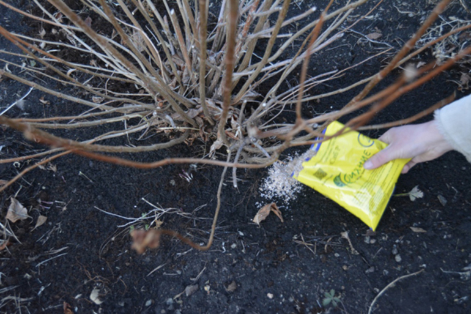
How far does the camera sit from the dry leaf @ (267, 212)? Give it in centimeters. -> 74.0
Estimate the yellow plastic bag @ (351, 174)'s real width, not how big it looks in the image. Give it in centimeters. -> 12.7
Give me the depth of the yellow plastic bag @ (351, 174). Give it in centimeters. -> 66.6
